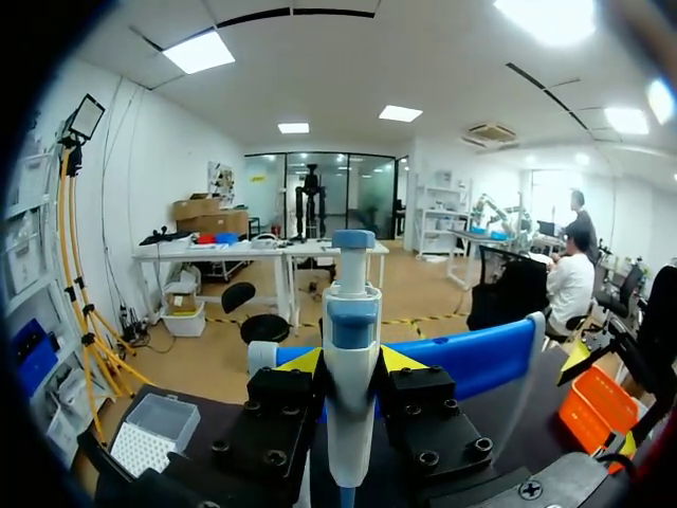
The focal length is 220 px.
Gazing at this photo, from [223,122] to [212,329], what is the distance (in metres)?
3.533

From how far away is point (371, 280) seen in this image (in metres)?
3.083

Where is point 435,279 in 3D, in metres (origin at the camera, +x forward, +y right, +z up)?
(3.174, 1.283, -0.226)

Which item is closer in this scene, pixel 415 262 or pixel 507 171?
pixel 415 262

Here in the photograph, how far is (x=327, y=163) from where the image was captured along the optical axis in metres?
5.239

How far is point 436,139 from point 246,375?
198.60 inches

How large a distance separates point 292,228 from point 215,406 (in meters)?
5.568

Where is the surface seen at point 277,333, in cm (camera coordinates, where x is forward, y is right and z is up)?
(126.8, -43.1, -41.8)

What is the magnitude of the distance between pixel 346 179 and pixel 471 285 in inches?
155.09

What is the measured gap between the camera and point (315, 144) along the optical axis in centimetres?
498.2

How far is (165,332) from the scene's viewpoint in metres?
1.521

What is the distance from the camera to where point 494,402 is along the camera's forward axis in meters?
0.342

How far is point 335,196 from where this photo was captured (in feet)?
18.086

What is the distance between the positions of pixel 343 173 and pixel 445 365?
571.1 cm

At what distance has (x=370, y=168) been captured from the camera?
536.3 centimetres

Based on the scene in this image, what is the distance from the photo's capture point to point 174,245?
146.3 centimetres

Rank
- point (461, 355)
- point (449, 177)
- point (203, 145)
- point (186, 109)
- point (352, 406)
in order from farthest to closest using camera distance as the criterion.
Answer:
point (449, 177) > point (203, 145) > point (186, 109) > point (461, 355) > point (352, 406)

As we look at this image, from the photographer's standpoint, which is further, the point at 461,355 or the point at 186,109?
the point at 186,109

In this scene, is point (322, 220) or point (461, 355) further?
point (322, 220)

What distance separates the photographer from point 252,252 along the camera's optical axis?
156.2cm

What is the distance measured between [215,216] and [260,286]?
1112mm

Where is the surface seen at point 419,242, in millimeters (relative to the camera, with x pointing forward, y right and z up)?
(4382, 1423, 443)

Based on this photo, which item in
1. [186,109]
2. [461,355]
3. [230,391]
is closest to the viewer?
[461,355]
